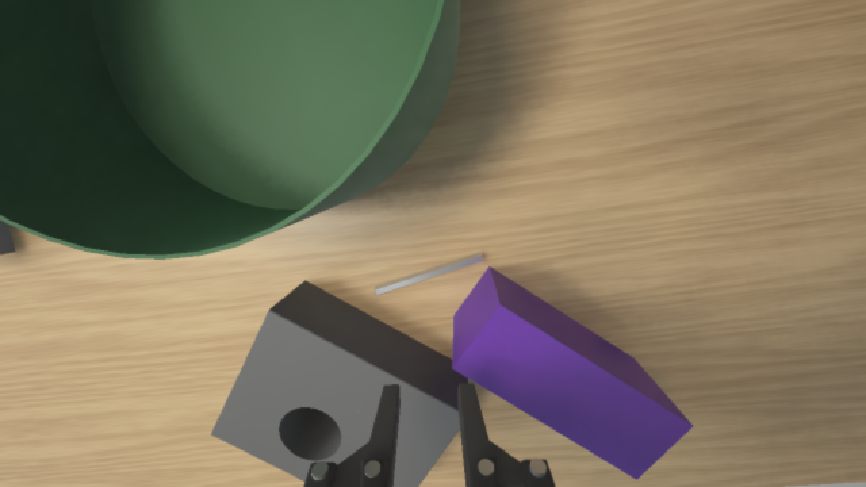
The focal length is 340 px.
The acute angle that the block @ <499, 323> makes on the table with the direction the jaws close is 32°.
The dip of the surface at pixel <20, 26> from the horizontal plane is 90°.
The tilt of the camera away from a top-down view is 15°.
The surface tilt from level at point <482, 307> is 90°.
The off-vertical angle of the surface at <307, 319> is 0°.
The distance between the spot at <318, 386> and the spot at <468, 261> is 10 centimeters.
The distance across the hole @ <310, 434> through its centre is 3 centimeters.
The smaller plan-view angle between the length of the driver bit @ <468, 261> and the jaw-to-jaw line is 20°.
